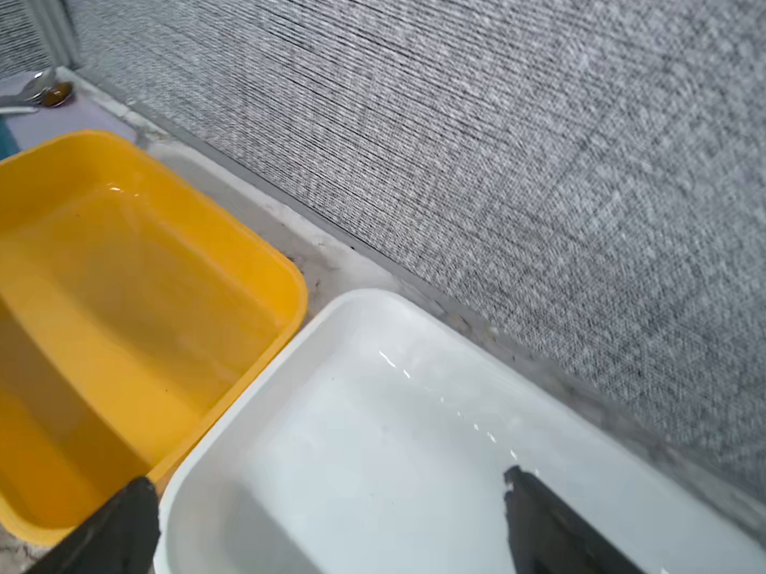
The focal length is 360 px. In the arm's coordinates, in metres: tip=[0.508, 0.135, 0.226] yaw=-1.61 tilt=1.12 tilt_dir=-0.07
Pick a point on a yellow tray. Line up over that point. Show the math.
Yellow tray: at (131, 306)
Going straight down, the gripper lands at: (315, 560)
Offset right in the picture ≈ -0.198 m
Offset up in the picture ≈ 0.200 m
Picture right, in the arm's axes = (cos(yaw), sin(yaw)) = (cos(-1.61), sin(-1.61)) = (-0.039, -0.999)
Picture up, in the arm's axes = (-sin(yaw), cos(yaw)) = (0.999, -0.039)
Move = offset right · picture right + offset up · picture up = -0.198 · (-0.039, -0.999) + 0.200 · (0.999, -0.039) = (0.208, 0.190) m
Goal = tip + move = (0.508, 0.135) + (0.208, 0.190) = (0.716, 0.325) m
Length of the move = √(0.208² + 0.190²) = 0.282 m
Lined up to begin with (within 0.02 m)? 0.282 ≥ 0.02, so no
